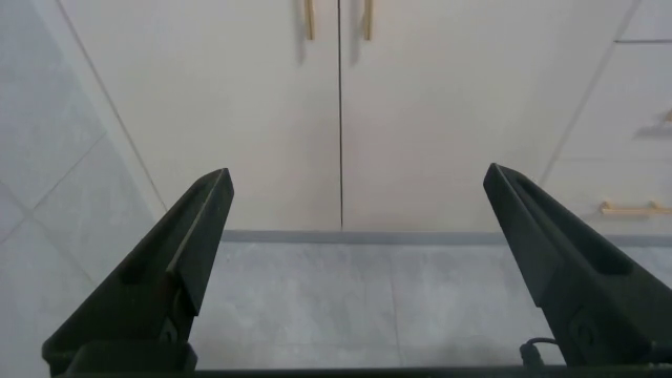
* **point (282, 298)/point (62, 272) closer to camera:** point (62, 272)
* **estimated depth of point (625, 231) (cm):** 78
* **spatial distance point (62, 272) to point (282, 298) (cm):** 43
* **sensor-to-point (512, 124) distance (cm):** 58
